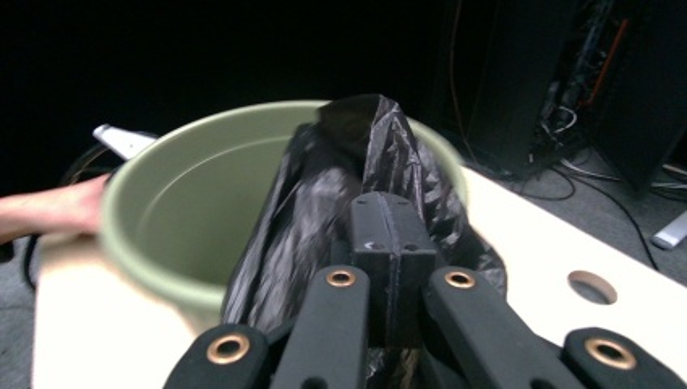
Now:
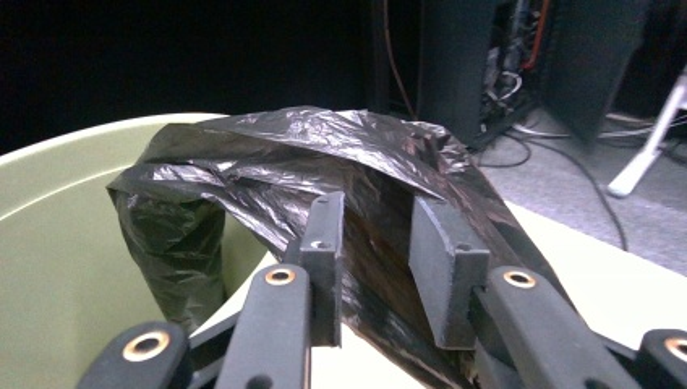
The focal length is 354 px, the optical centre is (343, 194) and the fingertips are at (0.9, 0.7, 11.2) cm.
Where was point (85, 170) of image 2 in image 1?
[244, 139]
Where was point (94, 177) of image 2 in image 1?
[249, 145]
